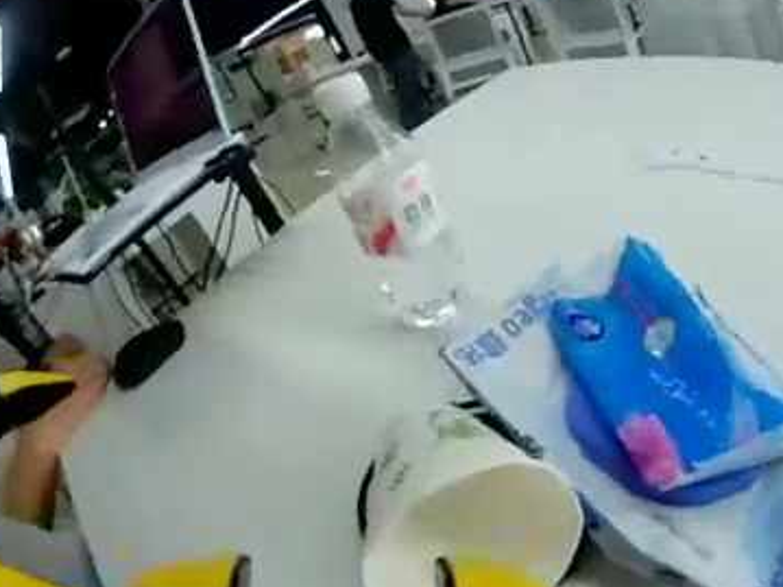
**Of the two, the white paper cup and the bottle, which is closest to the camera?**
white paper cup

**Jaw opening for the bottle, in inches? Number only.**
2.1

